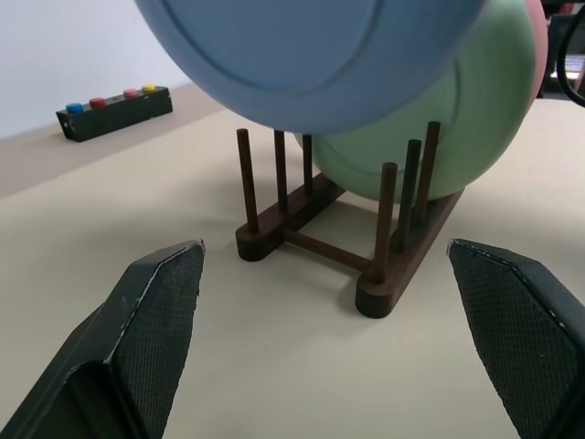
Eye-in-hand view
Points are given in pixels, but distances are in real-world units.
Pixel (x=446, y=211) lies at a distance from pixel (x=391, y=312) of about 0.124 m.
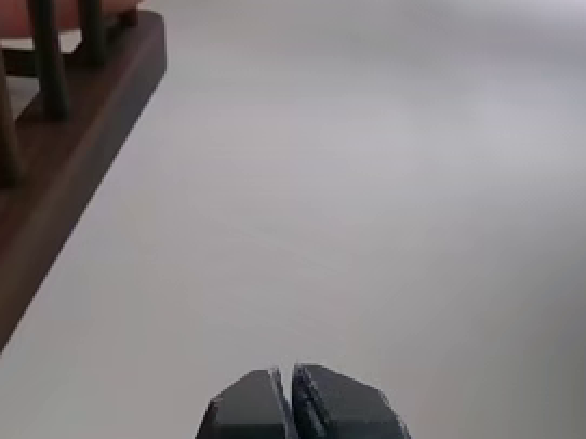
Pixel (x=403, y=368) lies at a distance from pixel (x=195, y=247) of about 0.069 m.
